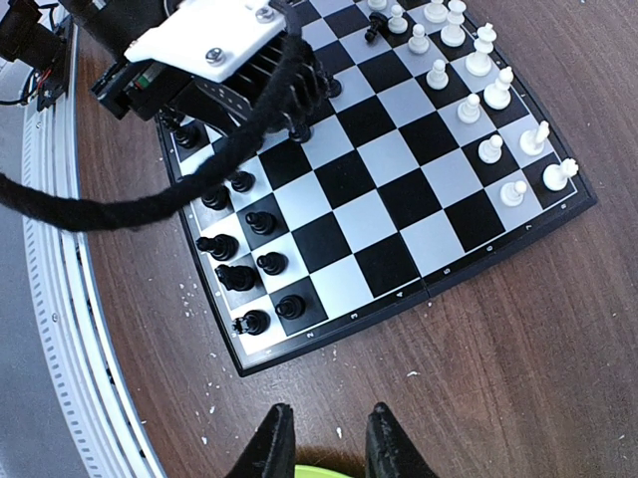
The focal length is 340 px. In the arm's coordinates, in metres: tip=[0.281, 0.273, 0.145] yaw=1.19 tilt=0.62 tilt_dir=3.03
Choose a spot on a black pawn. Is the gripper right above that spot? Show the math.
Black pawn: at (291, 308)
Spot straight below the gripper: (367, 350)
Gap right in the image ≈ -0.046 m
Gap up in the image ≈ 0.030 m
Image right, in the arm's axes = (cos(yaw), sin(yaw)) = (cos(1.19), sin(1.19)) = (0.372, 0.928)
Image up, in the arm's axes = (-sin(yaw), cos(yaw)) = (-0.928, 0.372)
Move = gap right * image right + gap up * image up = -0.046 * (0.372, 0.928) + 0.030 * (-0.928, 0.372) = (-0.045, -0.032) m
Goal = tip + move = (0.281, 0.273) + (-0.045, -0.032) = (0.236, 0.241) m
Length of the move = sqrt((-0.045)^2 + (-0.032)^2) = 0.055 m
Lined up (within 0.02 m)? 0.055 >= 0.02, so no
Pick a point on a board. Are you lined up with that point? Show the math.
Board: at (389, 209)
Spot straight below the gripper: (367, 350)
Gap right in the image ≈ 0.018 m
Gap up in the image ≈ 0.091 m
Image right, in the arm's axes = (cos(yaw), sin(yaw)) = (cos(1.19), sin(1.19)) = (0.372, 0.928)
Image up, in the arm's axes = (-sin(yaw), cos(yaw)) = (-0.928, 0.372)
Move = gap right * image right + gap up * image up = 0.018 * (0.372, 0.928) + 0.091 * (-0.928, 0.372) = (-0.078, 0.051) m
Goal = tip + move = (0.281, 0.273) + (-0.078, 0.051) = (0.203, 0.324) m
Length of the move = sqrt((-0.078)^2 + 0.051^2) = 0.093 m
Lined up (within 0.02 m)? 0.093 >= 0.02, so no
